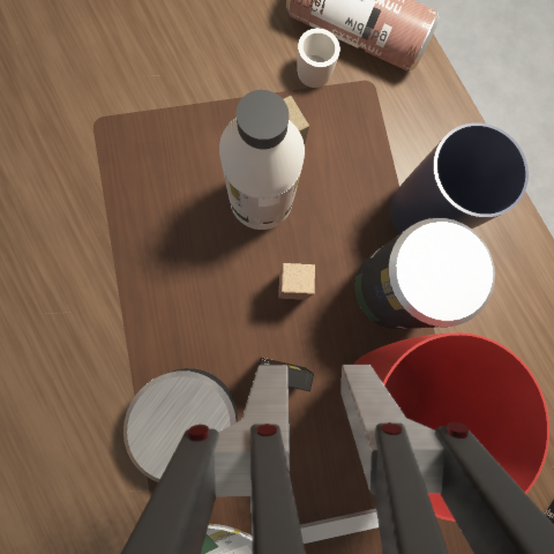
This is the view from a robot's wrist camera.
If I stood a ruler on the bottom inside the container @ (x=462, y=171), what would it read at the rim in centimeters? About 9.7 cm.
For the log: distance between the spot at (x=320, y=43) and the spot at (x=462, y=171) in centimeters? About 17.6 cm.
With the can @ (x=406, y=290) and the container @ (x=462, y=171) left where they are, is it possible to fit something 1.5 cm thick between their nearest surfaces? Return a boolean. False
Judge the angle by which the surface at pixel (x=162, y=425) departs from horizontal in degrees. About 0 deg.
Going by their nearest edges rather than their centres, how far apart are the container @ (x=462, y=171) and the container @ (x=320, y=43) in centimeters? About 12.0 cm.
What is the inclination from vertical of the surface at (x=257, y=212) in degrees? About 0 deg.
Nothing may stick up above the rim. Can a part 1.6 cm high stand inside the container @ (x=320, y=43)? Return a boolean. True
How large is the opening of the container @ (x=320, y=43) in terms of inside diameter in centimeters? About 2.9 cm.
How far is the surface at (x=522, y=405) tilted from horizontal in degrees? About 88 deg.
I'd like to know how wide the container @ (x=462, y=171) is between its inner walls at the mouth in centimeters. About 6.6 cm.
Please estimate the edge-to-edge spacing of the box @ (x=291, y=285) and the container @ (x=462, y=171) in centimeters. About 9.4 cm.
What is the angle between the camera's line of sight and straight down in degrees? About 8 deg.
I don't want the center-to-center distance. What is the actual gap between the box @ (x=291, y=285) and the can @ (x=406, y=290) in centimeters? About 4.3 cm.
